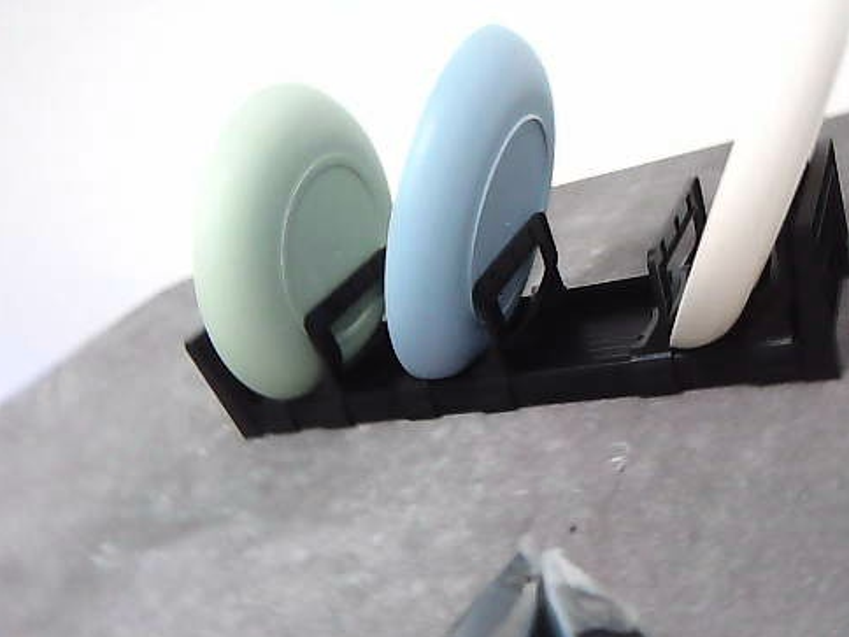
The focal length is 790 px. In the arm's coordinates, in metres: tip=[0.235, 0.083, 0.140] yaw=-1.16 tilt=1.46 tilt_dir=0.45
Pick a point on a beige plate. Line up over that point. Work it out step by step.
Beige plate: at (765, 190)
Spot straight below the gripper: below the picture
Error right in the picture ~ 0.089 m
Error up in the picture ~ 0.210 m
Picture right, in the arm's axes = (cos(yaw), sin(yaw)) = (cos(-1.16), sin(-1.16)) = (0.399, -0.917)
Picture up, in the arm's axes = (-sin(yaw), cos(yaw)) = (0.917, 0.399)
Move = error right * picture right + error up * picture up = 0.089 * (0.399, -0.917) + 0.210 * (0.917, 0.399) = (0.228, 0.002) m
Goal = tip + move = (0.235, 0.083) + (0.228, 0.002) = (0.463, 0.085) m
Length of the move = sqrt(0.228**2 + 0.002**2) = 0.228 m
Lined up to begin with (within 0.02 m)? 0.228 >= 0.02, so no
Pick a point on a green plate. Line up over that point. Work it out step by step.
Green plate: at (283, 243)
Spot straight below the gripper: below the picture
Error right in the picture ~ -0.150 m
Error up in the picture ~ 0.332 m
Picture right, in the arm's axes = (cos(yaw), sin(yaw)) = (cos(-1.16), sin(-1.16)) = (0.399, -0.917)
Picture up, in the arm's axes = (-sin(yaw), cos(yaw)) = (0.917, 0.399)
Move = error right * picture right + error up * picture up = -0.150 * (0.399, -0.917) + 0.332 * (0.917, 0.399) = (0.245, 0.270) m
Goal = tip + move = (0.235, 0.083) + (0.245, 0.270) = (0.480, 0.353) m
Length of the move = sqrt(0.245**2 + 0.270**2) = 0.365 m
Lined up to begin with (within 0.02 m)? 0.365 >= 0.02, so no
